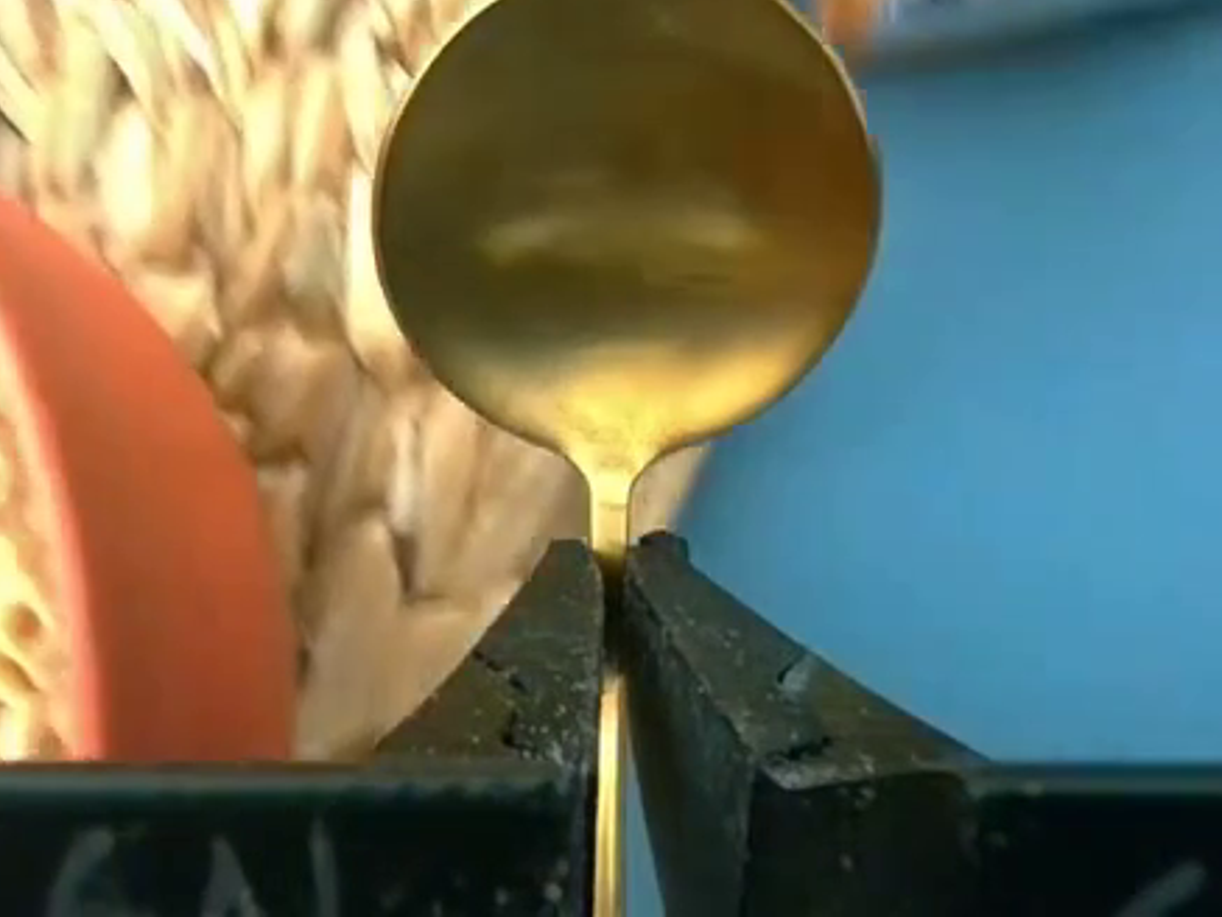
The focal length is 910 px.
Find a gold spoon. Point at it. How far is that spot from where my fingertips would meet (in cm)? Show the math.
Where the fingertips would meet: at (600, 574), depth ~ 10.9 cm
Gold spoon: at (630, 202), depth ~ 10.4 cm
Ahead = object depth - fingertip depth = 10.4 - 10.9 = -0.5 cm
Right of the fingertips ~ 0.3 cm
Down from the fingertips ~ -4.4 cm
Straight-line distance = sqrt(ahead**2 + right**2 + down**2) = sqrt((-0.5)**2 + 0.3**2 + (-4.4)**2) = 4.4 cm
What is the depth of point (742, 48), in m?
0.100
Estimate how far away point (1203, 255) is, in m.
0.114
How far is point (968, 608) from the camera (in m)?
0.121
